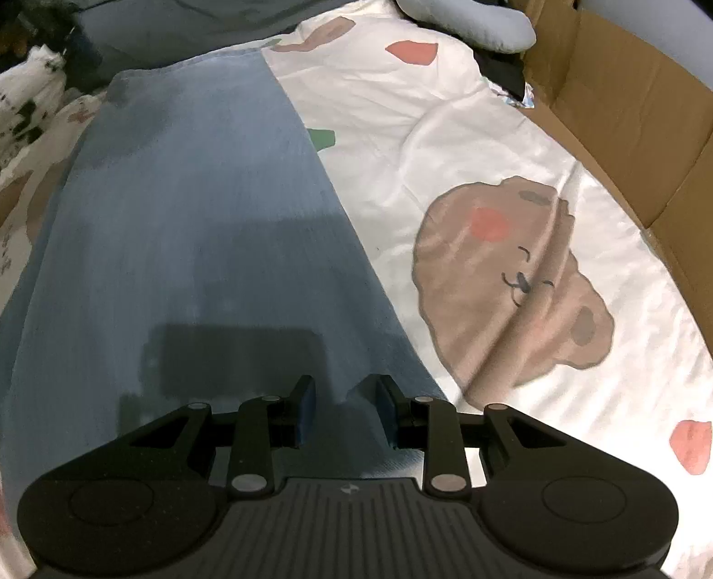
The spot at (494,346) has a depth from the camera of 19.6 centimetres.
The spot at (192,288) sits 18.5 centimetres from the camera.
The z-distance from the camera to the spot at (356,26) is 44.2 centimetres.
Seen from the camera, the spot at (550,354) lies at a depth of 19.5 centimetres.
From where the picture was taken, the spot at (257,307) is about 18.1 centimetres away.
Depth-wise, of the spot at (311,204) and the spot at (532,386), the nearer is the spot at (532,386).
